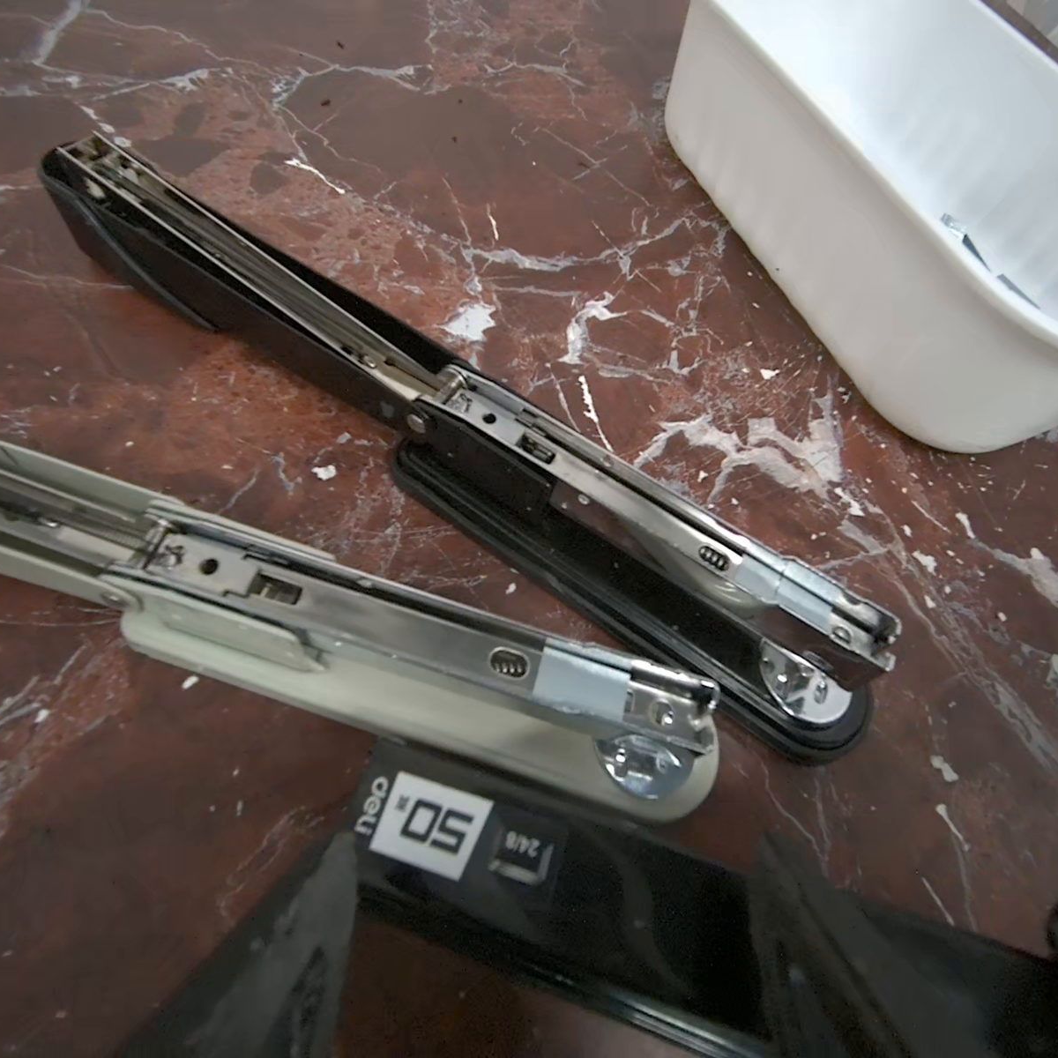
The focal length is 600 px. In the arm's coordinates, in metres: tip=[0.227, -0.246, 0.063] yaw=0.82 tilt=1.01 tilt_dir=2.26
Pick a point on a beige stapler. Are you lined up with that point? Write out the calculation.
Beige stapler: pixel (348, 642)
Going straight down, the gripper lands at: (530, 873)
Error right in the image ≈ -0.040 m
Error up in the image ≈ 0.044 m
Image right, in the arm's axes = (cos(yaw), sin(yaw)) = (cos(0.82), sin(0.82)) = (0.682, 0.731)
Image up, in the arm's axes = (-sin(yaw), cos(yaw)) = (-0.731, 0.682)
Move = error right × image right + error up × image up = -0.040 × (0.682, 0.731) + 0.044 × (-0.731, 0.682) = (-0.059, 0.001) m
Target = tip + move = (0.227, -0.246) + (-0.059, 0.001) = (0.168, -0.245) m
Length of the move = √((-0.059)² + 0.001²) = 0.059 m
Lined up (within 0.02 m)? 0.059 ≥ 0.02, so no
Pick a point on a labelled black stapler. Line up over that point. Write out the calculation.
Labelled black stapler: pixel (430, 821)
Going straight down, the gripper lands at: (530, 873)
Error right in the image ≈ -0.018 m
Error up in the image ≈ 0.009 m
Image right, in the arm's axes = (cos(yaw), sin(yaw)) = (cos(0.82), sin(0.82)) = (0.682, 0.731)
Image up, in the arm's axes = (-sin(yaw), cos(yaw)) = (-0.731, 0.682)
Move = error right × image right + error up × image up = -0.018 × (0.682, 0.731) + 0.009 × (-0.731, 0.682) = (-0.019, -0.007) m
Target = tip + move = (0.227, -0.246) + (-0.019, -0.007) = (0.208, -0.253) m
Length of the move = √((-0.019)² + (-0.007)²) = 0.02025 m
Lined up to begin with (within 0.02 m)? 0.02025 ≥ 0.02, so no
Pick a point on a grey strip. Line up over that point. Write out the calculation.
Grey strip: pixel (582, 686)
Going straight down, the gripper lands at: (530, 873)
Error right in the image ≈ 0.014 m
Error up in the image ≈ 0.036 m
Image right, in the arm's axes = (cos(yaw), sin(yaw)) = (cos(0.82), sin(0.82)) = (0.682, 0.731)
Image up, in the arm's axes = (-sin(yaw), cos(yaw)) = (-0.731, 0.682)
Move = error right × image right + error up × image up = 0.014 × (0.682, 0.731) + 0.036 × (-0.731, 0.682) = (-0.017, 0.035) m
Target = tip + move = (0.227, -0.246) + (-0.017, 0.035) = (0.210, -0.211) m
Length of the move = √((-0.017)² + 0.035²) = 0.039 m
Lined up to begin with (within 0.02 m)? 0.039 ≥ 0.02, so no
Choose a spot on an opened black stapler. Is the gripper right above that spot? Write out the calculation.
Opened black stapler: pixel (622, 512)
Going straight down, the gripper lands at: (530, 873)
Error right in the image ≈ 0.026 m
Error up in the image ≈ 0.080 m
Image right, in the arm's axes = (cos(yaw), sin(yaw)) = (cos(0.82), sin(0.82)) = (0.682, 0.731)
Image up, in the arm's axes = (-sin(yaw), cos(yaw)) = (-0.731, 0.682)
Move = error right × image right + error up × image up = 0.026 × (0.682, 0.731) + 0.080 × (-0.731, 0.682) = (-0.041, 0.074) m
Target = tip + move = (0.227, -0.246) + (-0.041, 0.074) = (0.186, -0.172) m
Length of the move = √((-0.041)² + 0.074²) = 0.085 m
Lined up (within 0.02 m)? 0.085 ≥ 0.02, so no
